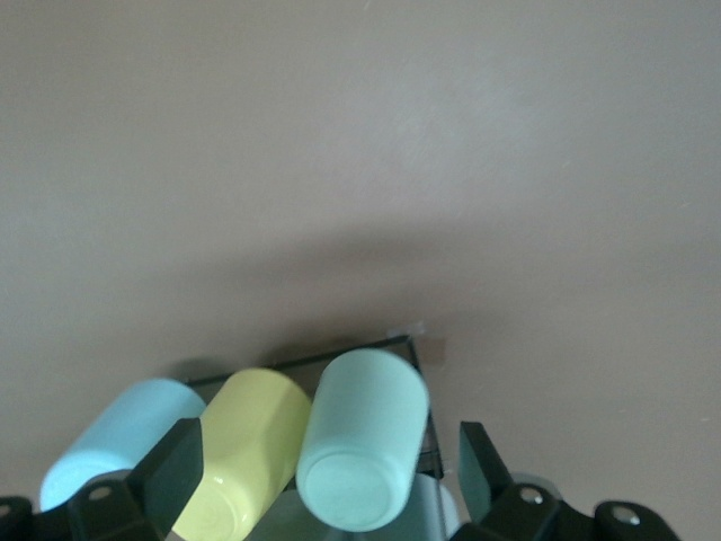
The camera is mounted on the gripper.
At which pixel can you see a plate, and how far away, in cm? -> I don't see the plate anywhere in the frame.
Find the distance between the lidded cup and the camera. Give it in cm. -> I can't find the lidded cup in this picture.
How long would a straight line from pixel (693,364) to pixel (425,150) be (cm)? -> Around 28.1 centimeters.
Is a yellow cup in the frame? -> Yes
